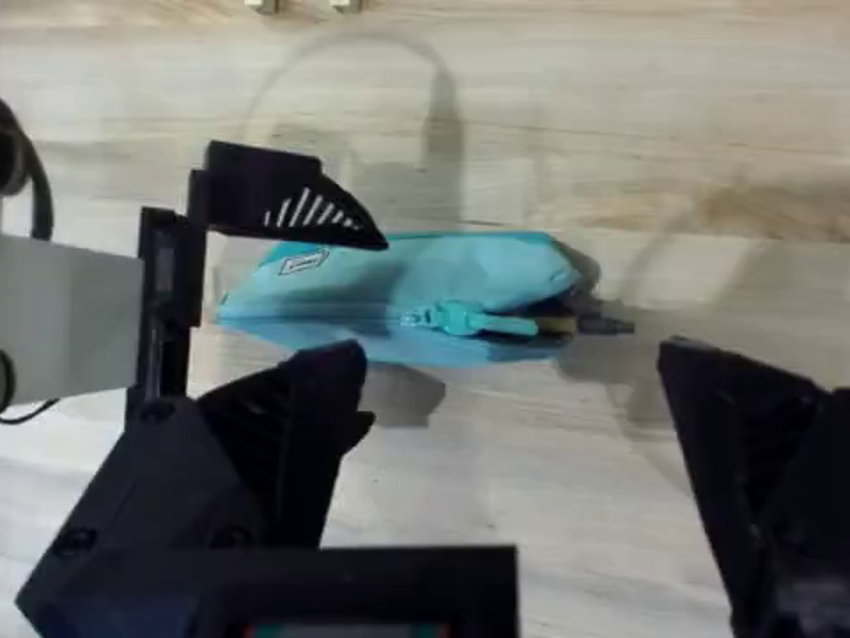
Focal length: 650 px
Q: What would you say the width of the pouch is?
A) 160 mm
B) 85 mm
A: B) 85 mm
Q: Compute the depth of the pouch in camera coordinates.
A) 1808 mm
B) 826 mm
C) 377 mm
D) 172 mm
A: C) 377 mm
